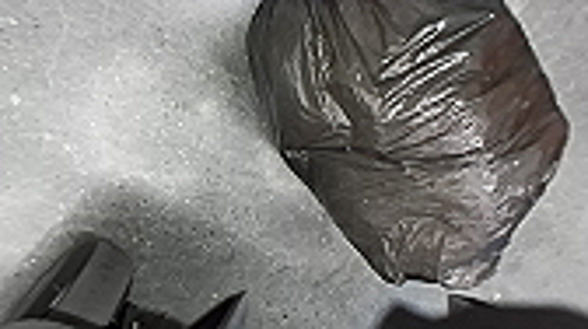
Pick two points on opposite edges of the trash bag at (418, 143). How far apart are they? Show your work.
Actual size ≈ 26.0 cm
Edge pixels: (278, 143), (565, 143)
Size in the image = 565 − 278 = 287 px
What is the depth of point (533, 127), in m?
0.262
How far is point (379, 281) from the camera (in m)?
0.588
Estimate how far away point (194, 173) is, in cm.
42.5
